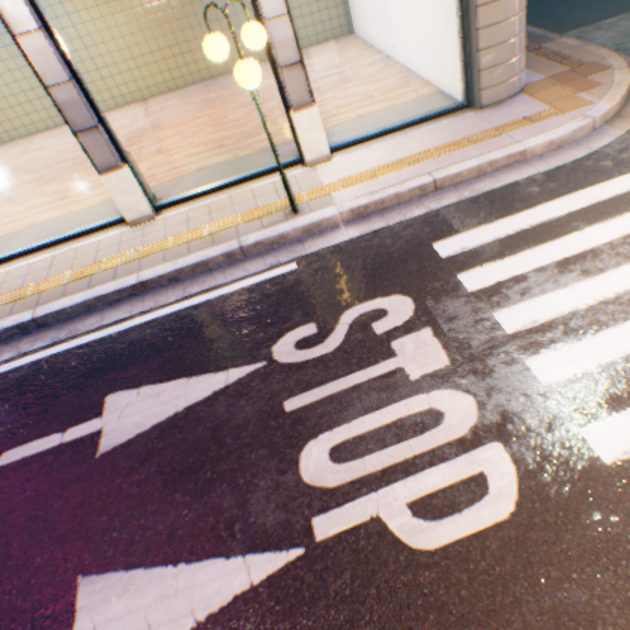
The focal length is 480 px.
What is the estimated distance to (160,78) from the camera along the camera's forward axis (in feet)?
44.9

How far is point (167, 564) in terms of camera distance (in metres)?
3.66

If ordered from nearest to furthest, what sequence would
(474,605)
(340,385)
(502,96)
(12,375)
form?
1. (474,605)
2. (340,385)
3. (12,375)
4. (502,96)

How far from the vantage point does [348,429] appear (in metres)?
4.10

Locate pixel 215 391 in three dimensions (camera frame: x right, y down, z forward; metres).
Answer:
(-0.96, 0.79, 4.95)

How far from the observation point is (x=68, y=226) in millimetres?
8724

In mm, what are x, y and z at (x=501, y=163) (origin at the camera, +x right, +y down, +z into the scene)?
(2613, -2088, 6576)

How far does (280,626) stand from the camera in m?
3.06

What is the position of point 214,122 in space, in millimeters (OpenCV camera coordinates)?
(-2056, -4060, 11060)

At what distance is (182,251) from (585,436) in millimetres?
5509

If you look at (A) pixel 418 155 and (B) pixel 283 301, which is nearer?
(B) pixel 283 301

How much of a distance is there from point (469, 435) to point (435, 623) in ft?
4.61

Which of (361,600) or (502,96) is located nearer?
(361,600)

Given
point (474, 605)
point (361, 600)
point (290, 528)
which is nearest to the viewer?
point (474, 605)

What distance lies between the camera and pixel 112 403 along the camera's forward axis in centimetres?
528

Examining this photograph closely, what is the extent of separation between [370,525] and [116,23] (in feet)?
44.8

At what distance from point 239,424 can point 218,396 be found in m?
0.50

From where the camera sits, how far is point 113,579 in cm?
371

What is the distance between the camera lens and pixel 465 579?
2.90 metres

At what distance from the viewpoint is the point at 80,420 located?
17.1 feet

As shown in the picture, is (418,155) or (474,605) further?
(418,155)

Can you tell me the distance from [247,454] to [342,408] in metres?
0.92

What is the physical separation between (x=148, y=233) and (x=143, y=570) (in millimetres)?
5178
